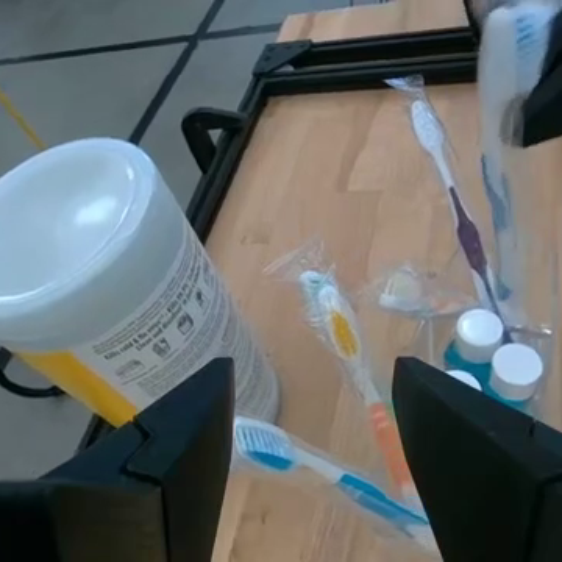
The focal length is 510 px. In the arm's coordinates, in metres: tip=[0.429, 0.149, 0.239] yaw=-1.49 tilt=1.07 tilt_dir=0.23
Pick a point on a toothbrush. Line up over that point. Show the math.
Toothbrush: at (266, 447)
Where the gripper would land: below the image
Error right in the image: about -0.033 m
Error up in the image: about 0.019 m
Image right, in the arm's axes = (cos(yaw), sin(yaw)) = (cos(-1.49), sin(-1.49)) = (0.081, -0.997)
Image up, in the arm's axes = (-sin(yaw), cos(yaw)) = (0.997, 0.081)
Move = error right * image right + error up * image up = -0.033 * (0.081, -0.997) + 0.019 * (0.997, 0.081) = (0.016, 0.034) m
Target = tip + move = (0.429, 0.149) + (0.016, 0.034) = (0.445, 0.183) m
Length of the move = sqrt(0.016^2 + 0.034^2) = 0.038 m
Lined up to begin with (within 0.02 m)? 0.038 >= 0.02, so no
